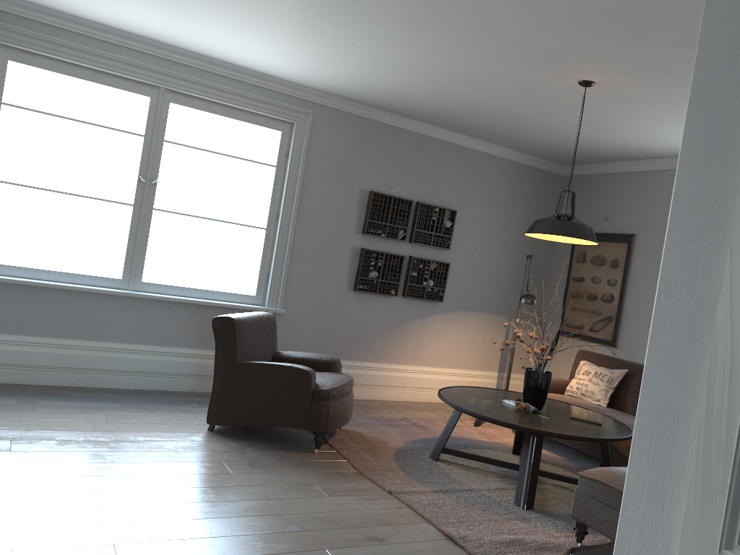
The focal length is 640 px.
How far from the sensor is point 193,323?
17.7ft

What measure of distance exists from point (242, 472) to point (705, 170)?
3.03m

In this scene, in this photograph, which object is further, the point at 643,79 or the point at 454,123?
the point at 454,123

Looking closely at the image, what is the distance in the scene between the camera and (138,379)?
5.16 m

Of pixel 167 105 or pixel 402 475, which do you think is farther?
pixel 167 105

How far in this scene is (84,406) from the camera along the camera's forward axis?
4.44m

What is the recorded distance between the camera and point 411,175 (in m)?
6.29

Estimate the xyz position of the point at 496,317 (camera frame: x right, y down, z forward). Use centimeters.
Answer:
(137, 48, 697)

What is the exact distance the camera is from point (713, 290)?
1289 millimetres

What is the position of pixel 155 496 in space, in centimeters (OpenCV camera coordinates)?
(-105, 109, 312)

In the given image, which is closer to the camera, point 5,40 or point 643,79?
point 643,79

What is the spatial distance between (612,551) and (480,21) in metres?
2.80

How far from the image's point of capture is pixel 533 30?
3.63 metres

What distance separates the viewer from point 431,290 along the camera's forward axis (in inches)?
255

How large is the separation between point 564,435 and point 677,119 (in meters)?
2.65

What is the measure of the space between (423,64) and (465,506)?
2.93 m

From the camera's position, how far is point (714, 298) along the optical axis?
50.6 inches

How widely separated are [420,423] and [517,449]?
2.76 feet

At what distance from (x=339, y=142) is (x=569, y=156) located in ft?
8.12

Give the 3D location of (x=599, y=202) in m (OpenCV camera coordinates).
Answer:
(2.43, -0.75, 6.79)

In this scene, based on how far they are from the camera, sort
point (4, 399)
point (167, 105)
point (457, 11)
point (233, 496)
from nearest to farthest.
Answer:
point (233, 496) < point (457, 11) < point (4, 399) < point (167, 105)

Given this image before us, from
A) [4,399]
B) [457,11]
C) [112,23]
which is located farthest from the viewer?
[112,23]

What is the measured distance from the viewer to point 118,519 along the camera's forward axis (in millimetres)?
2805
